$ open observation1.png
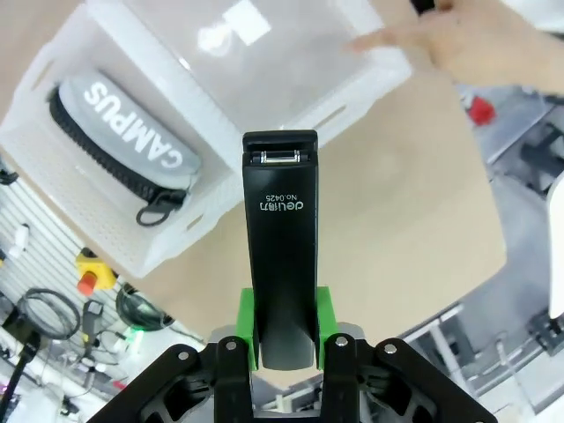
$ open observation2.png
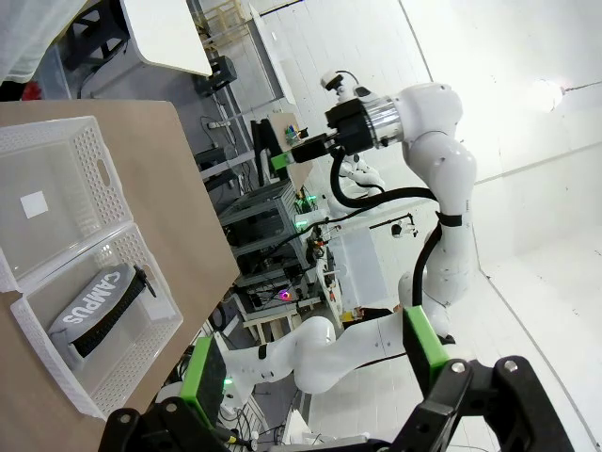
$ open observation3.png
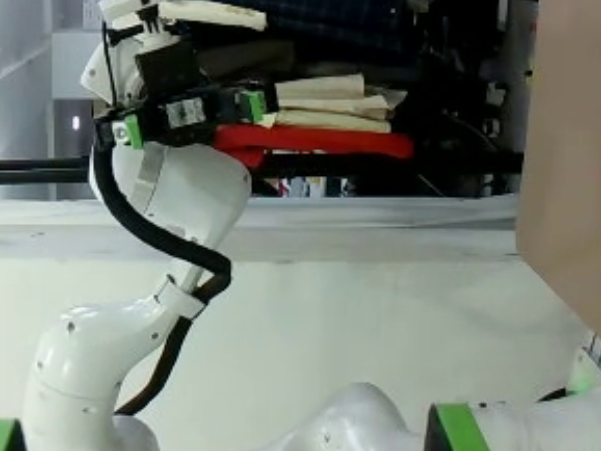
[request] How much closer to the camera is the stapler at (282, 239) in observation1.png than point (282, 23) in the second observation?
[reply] 3338mm
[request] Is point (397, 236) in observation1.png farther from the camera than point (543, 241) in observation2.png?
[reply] No
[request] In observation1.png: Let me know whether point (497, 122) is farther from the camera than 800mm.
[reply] Yes
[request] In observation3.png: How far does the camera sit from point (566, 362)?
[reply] 2075mm
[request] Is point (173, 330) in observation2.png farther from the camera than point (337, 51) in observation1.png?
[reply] Yes
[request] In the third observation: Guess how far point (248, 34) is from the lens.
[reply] 1839mm
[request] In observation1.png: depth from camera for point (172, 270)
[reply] 492mm
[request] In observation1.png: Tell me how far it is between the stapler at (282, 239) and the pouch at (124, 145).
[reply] 292mm
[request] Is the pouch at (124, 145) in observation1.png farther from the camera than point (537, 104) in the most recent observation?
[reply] No
